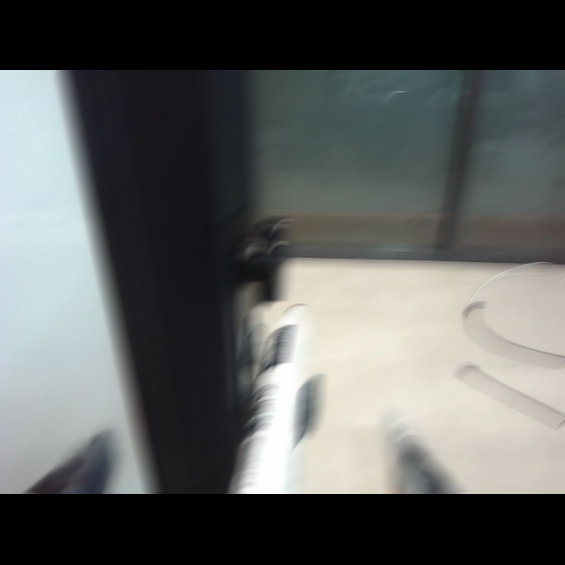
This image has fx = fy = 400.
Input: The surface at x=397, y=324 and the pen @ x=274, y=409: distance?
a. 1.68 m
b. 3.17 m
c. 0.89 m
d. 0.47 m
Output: a. 1.68 m
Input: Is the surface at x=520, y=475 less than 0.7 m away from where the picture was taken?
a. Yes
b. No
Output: b. No
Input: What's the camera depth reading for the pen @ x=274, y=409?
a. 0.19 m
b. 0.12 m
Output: b. 0.12 m
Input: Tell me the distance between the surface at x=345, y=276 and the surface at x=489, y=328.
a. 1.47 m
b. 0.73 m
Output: b. 0.73 m
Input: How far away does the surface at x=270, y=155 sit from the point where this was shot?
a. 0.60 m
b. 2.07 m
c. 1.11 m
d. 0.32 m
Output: b. 2.07 m
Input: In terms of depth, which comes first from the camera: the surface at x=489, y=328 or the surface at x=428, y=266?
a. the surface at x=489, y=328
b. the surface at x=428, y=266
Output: a. the surface at x=489, y=328
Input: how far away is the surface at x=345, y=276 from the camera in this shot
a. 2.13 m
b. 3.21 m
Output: a. 2.13 m
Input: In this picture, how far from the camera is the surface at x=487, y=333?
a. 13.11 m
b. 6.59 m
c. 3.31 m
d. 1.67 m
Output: d. 1.67 m
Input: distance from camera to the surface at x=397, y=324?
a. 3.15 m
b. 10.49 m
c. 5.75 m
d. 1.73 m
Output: d. 1.73 m
